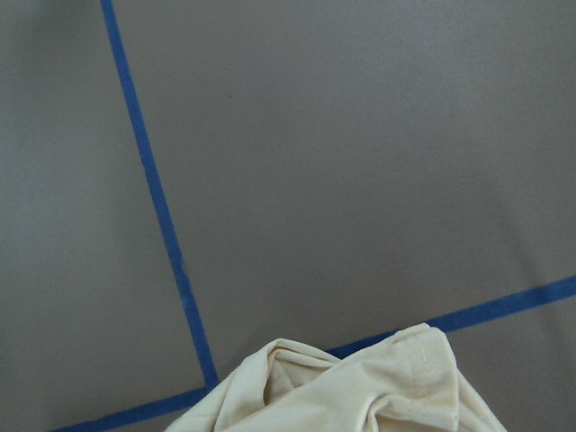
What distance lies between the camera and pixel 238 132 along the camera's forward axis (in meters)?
0.289

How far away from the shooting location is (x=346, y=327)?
25.1 centimetres

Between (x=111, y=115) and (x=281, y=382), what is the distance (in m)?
0.232

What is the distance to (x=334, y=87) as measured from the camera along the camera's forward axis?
0.274 meters

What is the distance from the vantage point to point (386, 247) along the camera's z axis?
25.1 centimetres

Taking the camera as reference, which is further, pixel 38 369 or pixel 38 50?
pixel 38 50

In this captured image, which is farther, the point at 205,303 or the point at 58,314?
the point at 58,314

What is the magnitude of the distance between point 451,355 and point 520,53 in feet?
0.586

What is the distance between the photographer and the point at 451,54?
25.6cm

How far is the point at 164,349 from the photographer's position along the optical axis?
284 millimetres

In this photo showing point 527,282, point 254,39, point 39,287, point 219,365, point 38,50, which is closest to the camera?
point 527,282

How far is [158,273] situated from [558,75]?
279 mm

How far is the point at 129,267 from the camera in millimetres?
299

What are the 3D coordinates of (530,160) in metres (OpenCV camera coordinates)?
(0.137, -0.031, 0.236)

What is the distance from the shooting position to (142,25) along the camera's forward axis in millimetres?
322

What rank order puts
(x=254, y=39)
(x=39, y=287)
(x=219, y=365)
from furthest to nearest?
1. (x=39, y=287)
2. (x=254, y=39)
3. (x=219, y=365)

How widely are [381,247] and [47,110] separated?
0.287 m

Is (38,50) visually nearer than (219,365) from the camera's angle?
No

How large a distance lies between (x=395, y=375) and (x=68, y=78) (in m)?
0.326

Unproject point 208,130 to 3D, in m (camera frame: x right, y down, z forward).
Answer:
(-0.057, -0.059, 0.295)

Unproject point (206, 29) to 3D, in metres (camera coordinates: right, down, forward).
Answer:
(-0.061, -0.136, 0.306)

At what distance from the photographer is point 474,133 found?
24.6 centimetres

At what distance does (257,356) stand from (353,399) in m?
0.063
